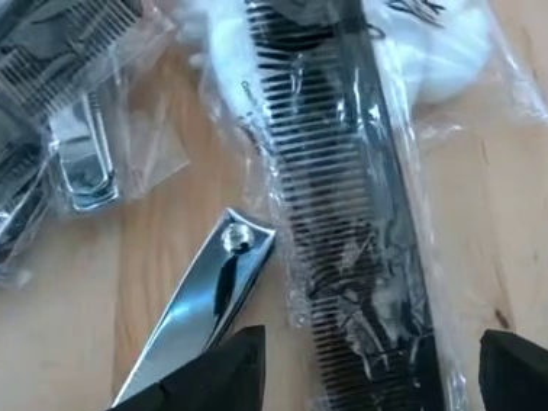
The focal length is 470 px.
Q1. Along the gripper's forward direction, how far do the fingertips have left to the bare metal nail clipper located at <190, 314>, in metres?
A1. Around 0.009 metres

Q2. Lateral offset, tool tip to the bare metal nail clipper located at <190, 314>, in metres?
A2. 0.044 metres to the left

